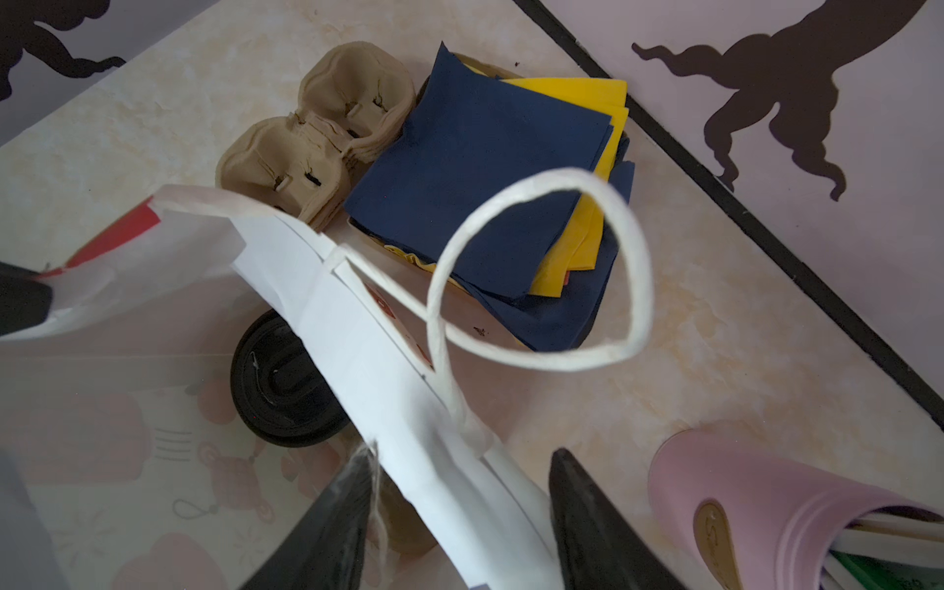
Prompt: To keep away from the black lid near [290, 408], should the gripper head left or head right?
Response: right

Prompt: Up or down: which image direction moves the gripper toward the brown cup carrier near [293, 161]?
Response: up

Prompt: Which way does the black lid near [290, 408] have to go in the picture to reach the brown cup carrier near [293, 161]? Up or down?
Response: up

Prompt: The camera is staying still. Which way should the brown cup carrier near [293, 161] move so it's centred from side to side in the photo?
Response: right

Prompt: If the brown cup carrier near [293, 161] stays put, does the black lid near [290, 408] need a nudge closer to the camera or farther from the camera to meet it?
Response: farther

